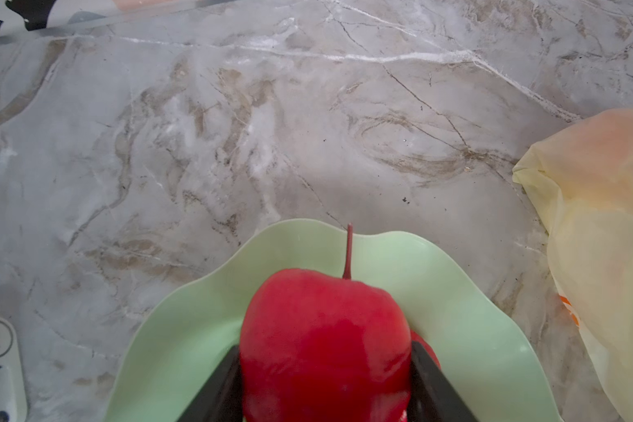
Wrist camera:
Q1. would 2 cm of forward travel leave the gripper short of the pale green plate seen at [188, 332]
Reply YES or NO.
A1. YES

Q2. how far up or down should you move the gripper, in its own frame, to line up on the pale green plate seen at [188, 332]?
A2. 2.7 cm down

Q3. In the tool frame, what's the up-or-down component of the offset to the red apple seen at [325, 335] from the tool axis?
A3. 2.6 cm up

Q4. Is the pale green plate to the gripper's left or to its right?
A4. left

